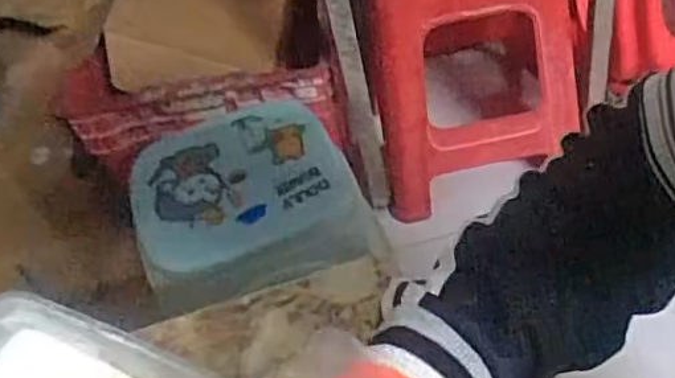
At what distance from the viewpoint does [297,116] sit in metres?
1.037

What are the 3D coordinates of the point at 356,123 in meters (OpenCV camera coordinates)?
(0.032, -0.102, 1.167)

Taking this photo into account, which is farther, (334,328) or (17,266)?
(17,266)

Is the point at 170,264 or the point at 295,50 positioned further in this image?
the point at 295,50

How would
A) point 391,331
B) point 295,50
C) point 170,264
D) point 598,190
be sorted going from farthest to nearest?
point 295,50 > point 170,264 > point 598,190 > point 391,331

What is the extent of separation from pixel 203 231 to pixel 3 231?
0.384 m

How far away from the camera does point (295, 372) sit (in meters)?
0.525

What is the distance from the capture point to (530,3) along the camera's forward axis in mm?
1014

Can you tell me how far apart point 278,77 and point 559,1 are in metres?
0.420

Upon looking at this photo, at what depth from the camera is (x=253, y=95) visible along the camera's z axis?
1109 millimetres

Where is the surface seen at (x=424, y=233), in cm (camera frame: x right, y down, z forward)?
(14.0, 7.1, 118.9)

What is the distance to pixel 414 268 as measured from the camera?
3.942ft

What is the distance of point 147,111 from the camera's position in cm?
112.9

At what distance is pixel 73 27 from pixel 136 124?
0.646 ft

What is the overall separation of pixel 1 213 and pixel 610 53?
0.935 metres

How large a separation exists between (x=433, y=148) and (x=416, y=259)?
0.197m

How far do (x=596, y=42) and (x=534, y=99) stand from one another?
24.8 cm

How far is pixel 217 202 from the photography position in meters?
0.964

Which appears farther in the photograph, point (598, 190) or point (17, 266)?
point (17, 266)

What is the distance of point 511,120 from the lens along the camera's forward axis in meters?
1.127

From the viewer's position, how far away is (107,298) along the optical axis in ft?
4.155

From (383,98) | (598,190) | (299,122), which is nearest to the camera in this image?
(598,190)

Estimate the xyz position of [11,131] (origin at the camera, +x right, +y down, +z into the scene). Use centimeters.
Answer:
(-43.6, -8.1, 110.7)
